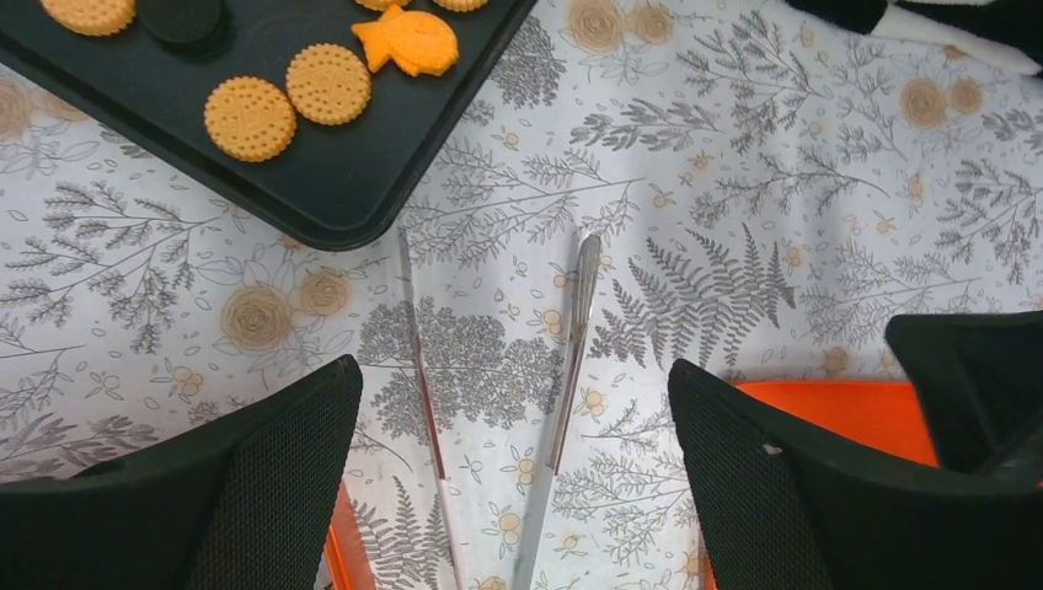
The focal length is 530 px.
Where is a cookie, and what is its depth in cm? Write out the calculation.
Pixel: (251, 118)
Opposite edges: (218, 87), (281, 150)
Apparent span = √((281 - 218)² + (150 - 87)²) = 89 px
Physical span ≈ 5.0 cm
Distance = focal length · physical span / apparent span = 530 · 5.0 / 89 = 29.8 cm
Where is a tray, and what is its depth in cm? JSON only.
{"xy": [370, 160], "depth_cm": 32.2}
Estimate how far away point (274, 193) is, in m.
0.311
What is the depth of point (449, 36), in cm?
31.8
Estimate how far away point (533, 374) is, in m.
0.339
